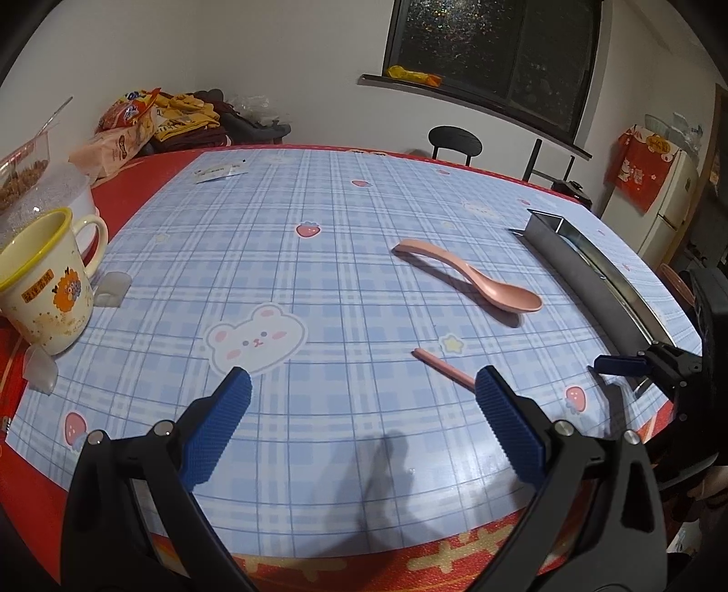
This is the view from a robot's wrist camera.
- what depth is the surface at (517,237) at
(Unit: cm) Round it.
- 35 cm
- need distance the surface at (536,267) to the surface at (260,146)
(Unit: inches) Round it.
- 22 in
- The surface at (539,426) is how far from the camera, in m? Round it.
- 0.06 m
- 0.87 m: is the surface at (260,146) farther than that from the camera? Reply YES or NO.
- NO
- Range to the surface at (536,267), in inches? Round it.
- 12 in
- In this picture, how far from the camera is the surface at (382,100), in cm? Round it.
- 106 cm
